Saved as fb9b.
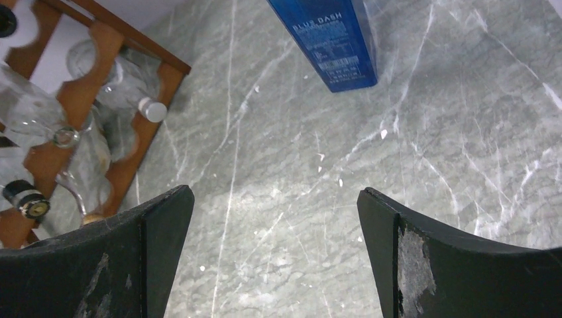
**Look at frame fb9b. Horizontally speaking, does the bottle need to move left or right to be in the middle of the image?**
right

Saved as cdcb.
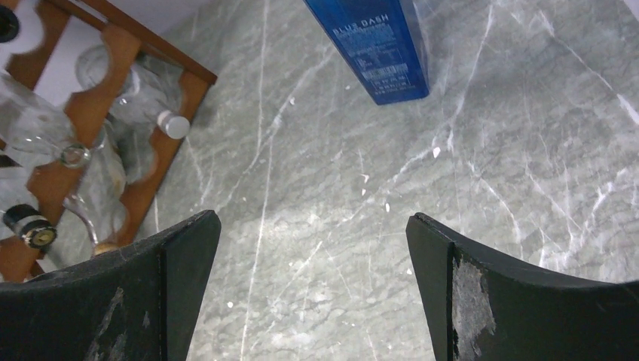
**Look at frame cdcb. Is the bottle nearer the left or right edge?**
left

